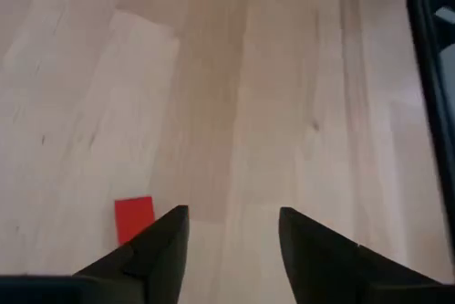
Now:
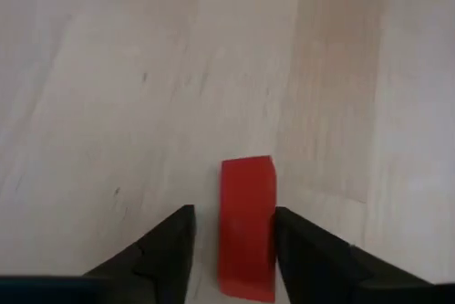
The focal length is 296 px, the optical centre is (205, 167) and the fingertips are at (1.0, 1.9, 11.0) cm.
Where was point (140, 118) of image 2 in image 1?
[39, 171]
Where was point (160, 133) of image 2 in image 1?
[54, 183]
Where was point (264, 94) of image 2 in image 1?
[141, 147]
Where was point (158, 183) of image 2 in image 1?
[52, 223]
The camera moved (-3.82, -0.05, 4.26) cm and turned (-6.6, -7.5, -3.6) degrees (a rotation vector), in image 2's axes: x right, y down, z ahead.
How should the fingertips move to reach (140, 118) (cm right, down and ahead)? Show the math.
Same point in image 1: (39, 171)
Lens distortion: small
Without the rotation = (39, 171) rotated by (6.6, 7.5, 3.6) degrees = (87, 129)
Shift in x = 87 - 140 = -53 px
Pixels from centre = 87 - 205 = -118 px
Depth = (focal length * move right - pixels from centre * move ahead) / shift = (296 * (-3.82) - (-118) * 4.26) / (-53) = (-1130.72 - (-502.68)) / (-53) = -628.04 / (-53) = 11.8 cm
Right of the camera = (x - centre x) * depth / focal length = (140 - 205) * 11.8 / 296 = -2.6 cm
Down from the camera = (y - centre y) * depth / focal length = (118 - 167) * 11.8 / 296 = -2.0 cm
From the fingertips = (right, down, depth) - fingertips = (-2.6, -2.0, 11.8) - (1.0, 1.9, 11.0) = (-3.6, -3.9, 0.8) cm
Between the fingers? no
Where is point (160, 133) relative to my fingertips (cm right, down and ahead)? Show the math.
Same point in image 1: (54, 183)
Lens distortion: small
Without the rotation = (54, 183) rotated by (6.6, 7.5, 3.6) degrees = (100, 141)
Shift in x = 100 - 160 = -60 px
Pixels from centre = 100 - 205 = -105 px
Depth = (focal length * move right - pixels from centre * move ahead) / shift = (296 * (-3.82) - (-105) * 4.26) / (-60) = (-1130.72 - (-447.3)) / (-60) = -683.42 / (-60) = 11.4 cm
Right of the camera = (x - centre x) * depth / focal length = (160 - 205) * 11.4 / 296 = -1.7 cm
Down from the camera = (y - centre y) * depth / focal length = (133 - 167) * 11.4 / 296 = -1.3 cm
From the fingertips = (right, down, depth) - fingertips = (-1.7, -1.3, 11.4) - (1.0, 1.9, 11.0) = (-2.7, -3.2, 0.4) cm
Between the fingers? no
